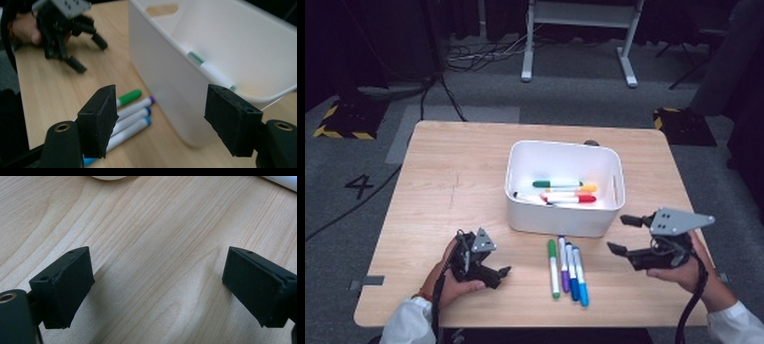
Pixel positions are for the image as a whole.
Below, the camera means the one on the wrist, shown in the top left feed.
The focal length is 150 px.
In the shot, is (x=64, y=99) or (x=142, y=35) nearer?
(x=142, y=35)

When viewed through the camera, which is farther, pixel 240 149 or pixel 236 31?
pixel 236 31

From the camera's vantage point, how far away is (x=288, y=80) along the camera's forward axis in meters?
0.224

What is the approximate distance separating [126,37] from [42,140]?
0.302 m

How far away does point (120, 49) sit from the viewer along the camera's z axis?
0.380 metres

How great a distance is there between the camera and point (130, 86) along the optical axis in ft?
1.013

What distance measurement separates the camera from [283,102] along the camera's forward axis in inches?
12.62

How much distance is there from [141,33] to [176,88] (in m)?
0.100

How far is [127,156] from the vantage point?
0.224m

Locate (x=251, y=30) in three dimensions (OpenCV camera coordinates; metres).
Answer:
(0.177, -0.092, 0.260)

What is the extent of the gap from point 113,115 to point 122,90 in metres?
0.211

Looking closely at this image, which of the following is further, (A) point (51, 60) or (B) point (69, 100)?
(A) point (51, 60)

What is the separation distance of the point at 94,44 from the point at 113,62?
0.270ft

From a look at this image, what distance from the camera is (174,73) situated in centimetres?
18.9

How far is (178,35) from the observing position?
0.377 meters

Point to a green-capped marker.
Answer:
(195, 59)

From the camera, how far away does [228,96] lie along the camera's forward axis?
0.081m

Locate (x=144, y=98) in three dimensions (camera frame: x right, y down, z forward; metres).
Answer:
(-0.007, 0.027, 0.293)
